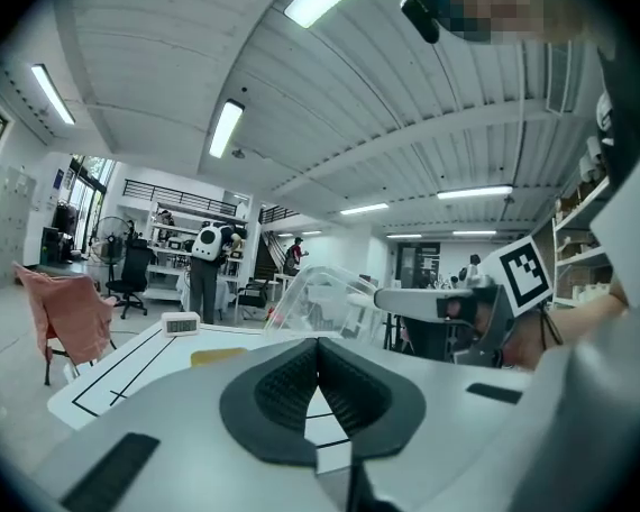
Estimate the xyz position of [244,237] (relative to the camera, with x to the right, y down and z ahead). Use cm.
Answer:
(-161.3, -40.1, 341.3)

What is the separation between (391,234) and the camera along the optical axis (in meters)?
4.672

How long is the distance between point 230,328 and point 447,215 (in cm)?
504.8

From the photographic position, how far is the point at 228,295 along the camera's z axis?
2.397 m

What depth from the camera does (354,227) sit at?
4765mm

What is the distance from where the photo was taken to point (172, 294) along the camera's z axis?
97.27 inches

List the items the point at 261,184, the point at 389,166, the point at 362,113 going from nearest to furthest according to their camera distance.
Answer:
the point at 362,113 < the point at 389,166 < the point at 261,184

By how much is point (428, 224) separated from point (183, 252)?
5.933 meters

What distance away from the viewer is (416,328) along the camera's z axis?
16.7 cm

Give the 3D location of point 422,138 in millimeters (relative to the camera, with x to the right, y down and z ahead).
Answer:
(1214, -1393, 1597)

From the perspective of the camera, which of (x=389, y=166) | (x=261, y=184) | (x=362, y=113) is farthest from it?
(x=261, y=184)

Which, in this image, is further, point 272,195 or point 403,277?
point 403,277

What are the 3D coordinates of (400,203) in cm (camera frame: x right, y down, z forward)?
(189.0, -123.8, 369.7)

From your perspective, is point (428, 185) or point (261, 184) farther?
point (261, 184)

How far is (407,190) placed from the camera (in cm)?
316.2

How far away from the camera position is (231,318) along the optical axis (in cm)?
247.2

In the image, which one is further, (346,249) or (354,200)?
(346,249)

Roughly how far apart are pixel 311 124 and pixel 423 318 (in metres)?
2.452

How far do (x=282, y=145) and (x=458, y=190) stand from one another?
283.7 cm

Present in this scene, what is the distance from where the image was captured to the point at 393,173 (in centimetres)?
268.9

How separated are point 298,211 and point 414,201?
115.30 inches

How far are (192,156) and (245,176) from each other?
1.170 m

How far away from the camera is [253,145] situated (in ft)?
7.591
